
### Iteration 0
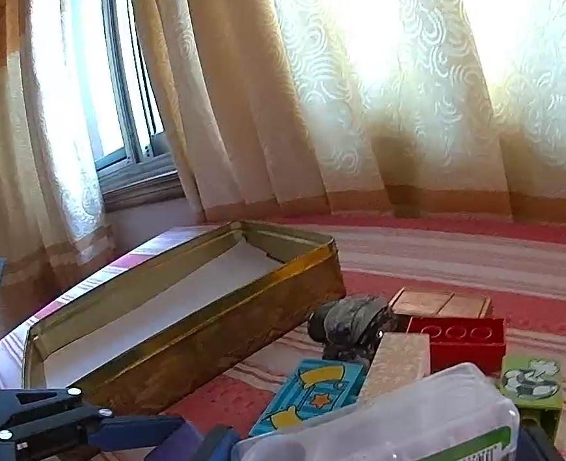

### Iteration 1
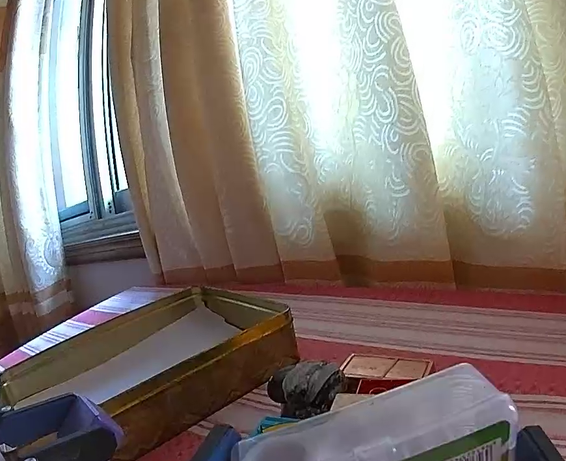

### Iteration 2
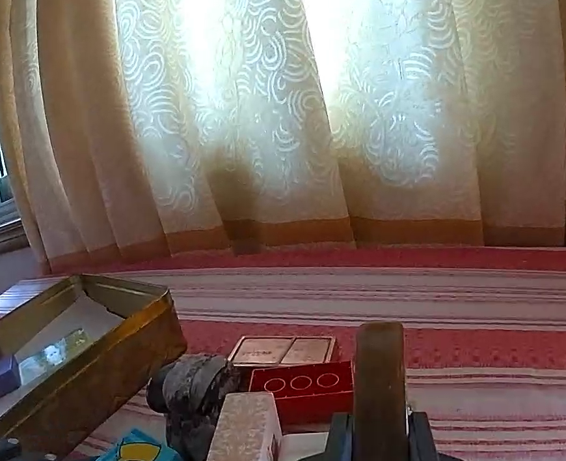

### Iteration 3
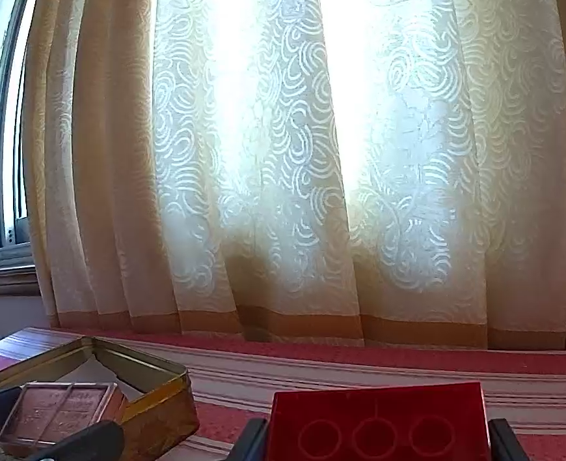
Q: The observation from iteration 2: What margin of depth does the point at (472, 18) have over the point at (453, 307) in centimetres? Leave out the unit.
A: 5
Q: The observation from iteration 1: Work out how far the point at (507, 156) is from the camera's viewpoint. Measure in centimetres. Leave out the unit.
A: 40
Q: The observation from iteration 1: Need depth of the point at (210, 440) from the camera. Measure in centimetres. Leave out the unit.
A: 10
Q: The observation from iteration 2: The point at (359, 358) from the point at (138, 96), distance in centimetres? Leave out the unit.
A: 45
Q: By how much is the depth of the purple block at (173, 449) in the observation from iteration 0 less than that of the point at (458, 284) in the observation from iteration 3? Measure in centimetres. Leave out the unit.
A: 23
